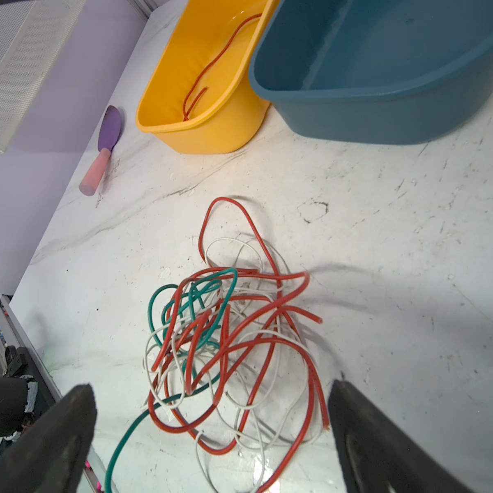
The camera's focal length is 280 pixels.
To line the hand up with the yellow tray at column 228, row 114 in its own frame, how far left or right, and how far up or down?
21 mm right, 69 mm up

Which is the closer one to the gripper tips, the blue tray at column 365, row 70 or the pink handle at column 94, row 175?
the blue tray

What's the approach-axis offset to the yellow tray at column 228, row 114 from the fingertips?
213 mm

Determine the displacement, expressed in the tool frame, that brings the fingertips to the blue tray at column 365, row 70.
137 mm right, 101 mm up, 208 mm forward

